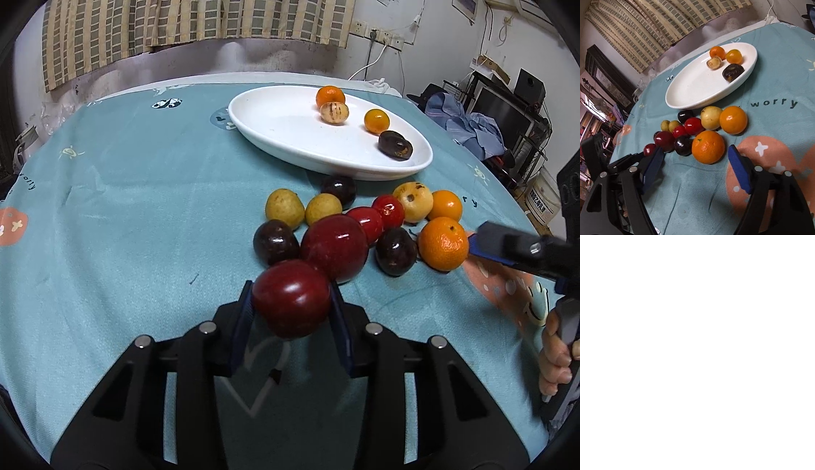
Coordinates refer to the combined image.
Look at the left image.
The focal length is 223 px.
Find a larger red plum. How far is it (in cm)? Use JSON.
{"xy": [334, 253], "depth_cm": 11.5}
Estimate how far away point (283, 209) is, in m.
0.144
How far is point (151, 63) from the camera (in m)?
0.630
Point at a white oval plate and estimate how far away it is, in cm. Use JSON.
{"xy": [290, 134], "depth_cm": 24.5}
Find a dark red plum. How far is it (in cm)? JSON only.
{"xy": [292, 298], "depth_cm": 9.1}
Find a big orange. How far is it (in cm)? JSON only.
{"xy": [443, 243], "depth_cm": 13.5}
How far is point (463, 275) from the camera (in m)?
0.146
